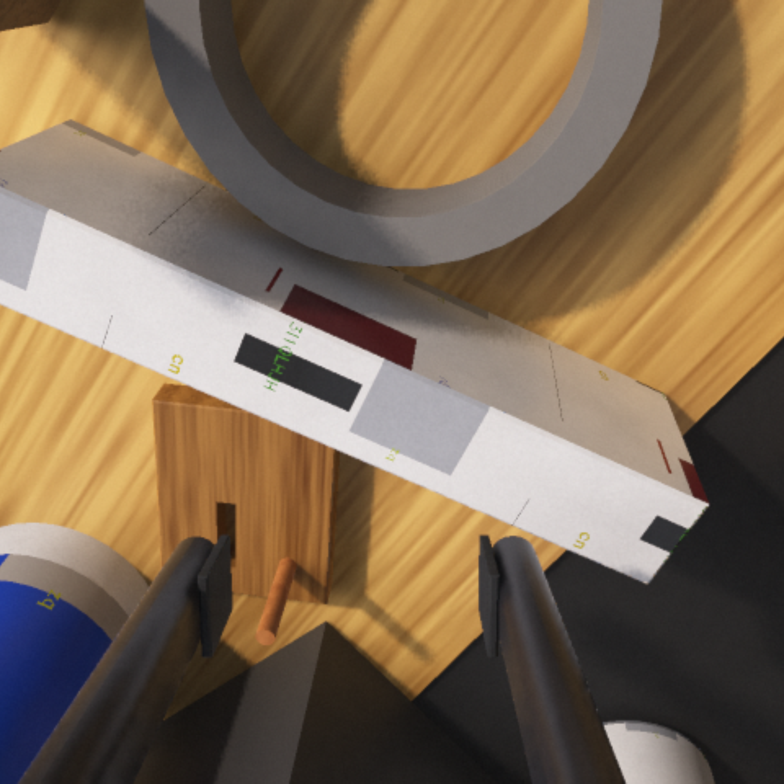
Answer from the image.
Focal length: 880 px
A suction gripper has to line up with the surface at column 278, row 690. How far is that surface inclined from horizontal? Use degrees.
90°
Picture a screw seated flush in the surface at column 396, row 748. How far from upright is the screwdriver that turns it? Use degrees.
90°
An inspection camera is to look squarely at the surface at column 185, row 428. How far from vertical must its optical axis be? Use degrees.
0°
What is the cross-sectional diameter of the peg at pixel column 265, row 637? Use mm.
5 millimetres
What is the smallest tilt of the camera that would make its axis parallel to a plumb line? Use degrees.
27°
